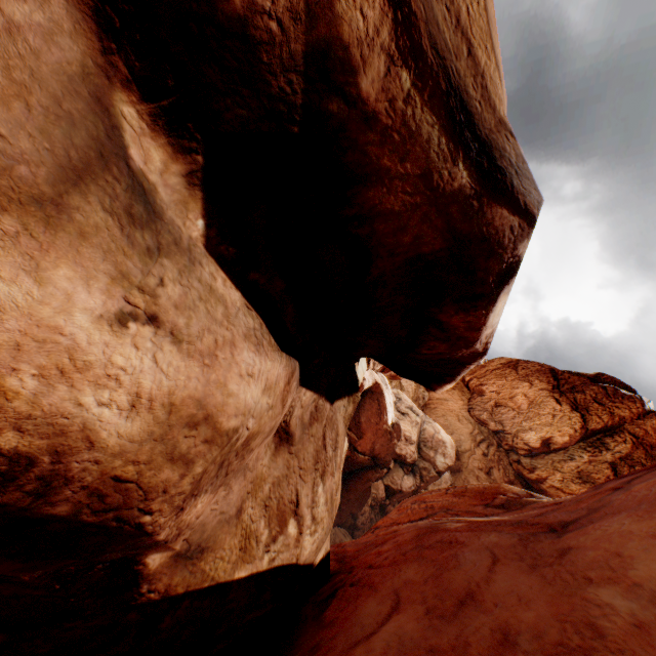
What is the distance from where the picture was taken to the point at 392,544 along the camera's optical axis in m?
5.93

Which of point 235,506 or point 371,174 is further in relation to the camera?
point 235,506

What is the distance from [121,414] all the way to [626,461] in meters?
40.7

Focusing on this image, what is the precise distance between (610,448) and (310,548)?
37.6 metres

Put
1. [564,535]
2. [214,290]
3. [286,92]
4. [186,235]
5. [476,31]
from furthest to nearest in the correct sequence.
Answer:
[564,535]
[476,31]
[214,290]
[186,235]
[286,92]

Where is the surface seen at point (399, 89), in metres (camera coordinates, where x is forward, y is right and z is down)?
(2.19, 0.48, -1.59)

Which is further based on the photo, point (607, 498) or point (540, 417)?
point (540, 417)

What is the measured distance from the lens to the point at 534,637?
270 centimetres

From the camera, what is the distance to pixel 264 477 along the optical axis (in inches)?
150

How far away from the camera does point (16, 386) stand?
4.17ft

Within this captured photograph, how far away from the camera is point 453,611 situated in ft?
10.8

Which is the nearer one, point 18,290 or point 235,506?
point 18,290

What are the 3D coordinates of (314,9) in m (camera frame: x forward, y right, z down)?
(1.69, -0.07, -1.64)

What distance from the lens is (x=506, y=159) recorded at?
326cm

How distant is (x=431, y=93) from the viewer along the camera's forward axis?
7.63 feet

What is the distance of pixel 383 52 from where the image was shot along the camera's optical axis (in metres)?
1.99

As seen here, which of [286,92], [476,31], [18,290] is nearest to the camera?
[18,290]

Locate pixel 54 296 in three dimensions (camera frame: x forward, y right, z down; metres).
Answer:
(1.29, -1.07, -0.12)

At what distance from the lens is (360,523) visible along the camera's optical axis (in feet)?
95.2

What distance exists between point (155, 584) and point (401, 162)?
3780 millimetres

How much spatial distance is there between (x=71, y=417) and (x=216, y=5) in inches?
75.1

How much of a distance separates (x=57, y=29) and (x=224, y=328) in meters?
1.54

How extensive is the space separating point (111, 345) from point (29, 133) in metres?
0.86
